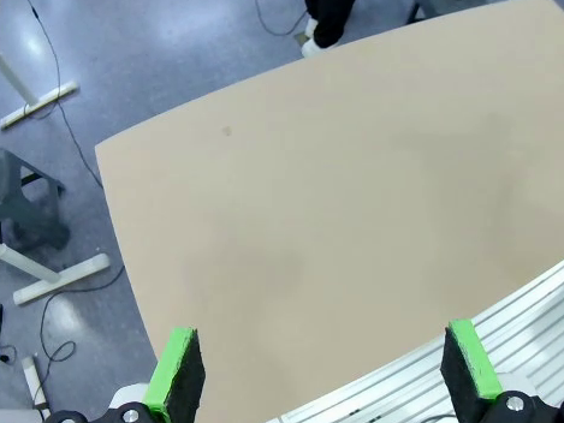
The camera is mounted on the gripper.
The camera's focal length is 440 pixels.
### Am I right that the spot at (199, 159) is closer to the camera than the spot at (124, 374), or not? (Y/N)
Y

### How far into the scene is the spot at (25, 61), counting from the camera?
roughly 2.21 m

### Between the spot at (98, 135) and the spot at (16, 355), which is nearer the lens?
the spot at (16, 355)

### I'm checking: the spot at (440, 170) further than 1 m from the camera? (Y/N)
N

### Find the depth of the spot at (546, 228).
roughly 0.69 m

